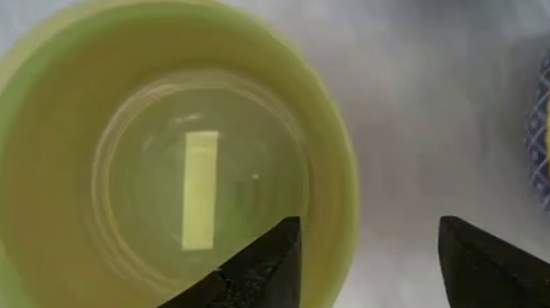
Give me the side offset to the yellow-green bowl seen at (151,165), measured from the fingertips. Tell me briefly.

Roughly 79 mm to the left.

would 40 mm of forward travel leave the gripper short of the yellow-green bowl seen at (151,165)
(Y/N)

Y.

